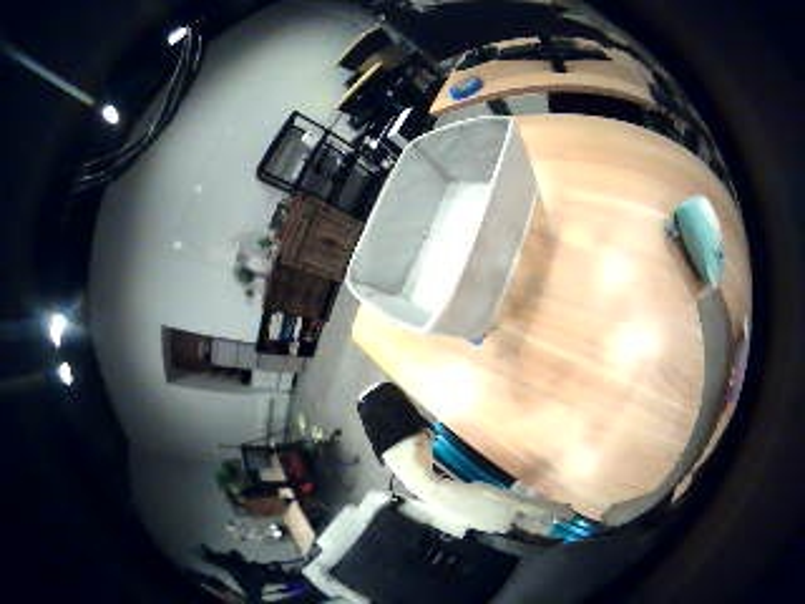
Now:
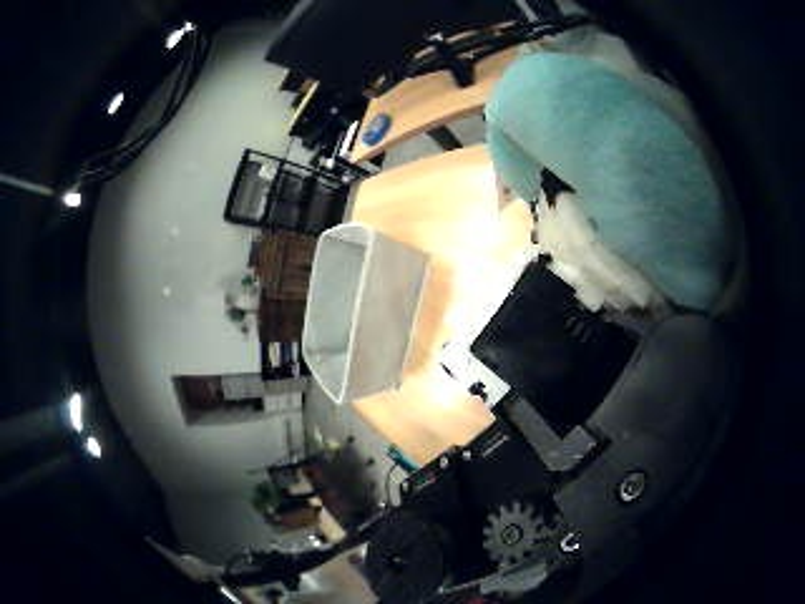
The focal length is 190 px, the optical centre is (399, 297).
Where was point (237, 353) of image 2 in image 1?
[236, 317]
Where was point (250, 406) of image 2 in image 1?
[236, 377]
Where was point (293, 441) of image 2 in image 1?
[273, 423]
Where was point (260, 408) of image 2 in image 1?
[246, 381]
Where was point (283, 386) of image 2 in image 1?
[276, 362]
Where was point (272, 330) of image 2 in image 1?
[279, 301]
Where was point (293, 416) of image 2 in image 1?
[279, 397]
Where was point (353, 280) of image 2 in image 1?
[427, 210]
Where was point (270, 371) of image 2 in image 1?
[266, 343]
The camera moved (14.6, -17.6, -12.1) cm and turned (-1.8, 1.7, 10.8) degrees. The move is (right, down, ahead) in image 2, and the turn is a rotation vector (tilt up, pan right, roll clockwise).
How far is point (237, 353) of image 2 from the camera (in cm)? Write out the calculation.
Same point in image 1: (236, 317)
Lens distortion: too large to triangulate
Estimated depth ~ 194.2 cm
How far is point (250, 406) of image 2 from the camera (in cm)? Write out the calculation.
Same point in image 1: (236, 377)
Lens distortion: too large to triangulate
Estimated depth ~ 224.9 cm
